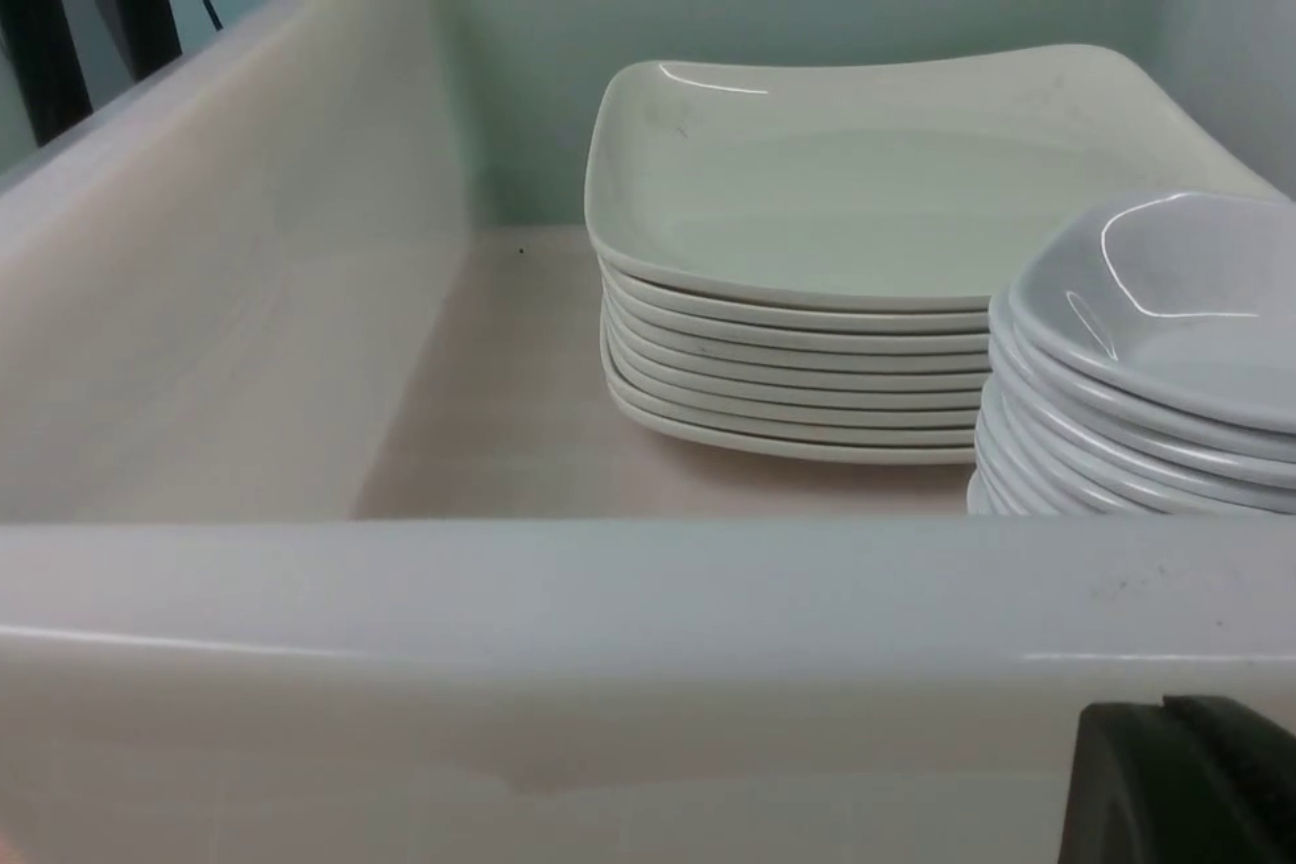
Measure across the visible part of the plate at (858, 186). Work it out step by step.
Actual size ≈ 24.4 cm
Edge pixels: (585, 195), (1249, 168)
Size in pixels = √((1249 - 585)² + (195 - 168)²) = 665 px
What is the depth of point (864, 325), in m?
0.361
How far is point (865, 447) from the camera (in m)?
0.392
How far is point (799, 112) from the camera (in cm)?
54.5
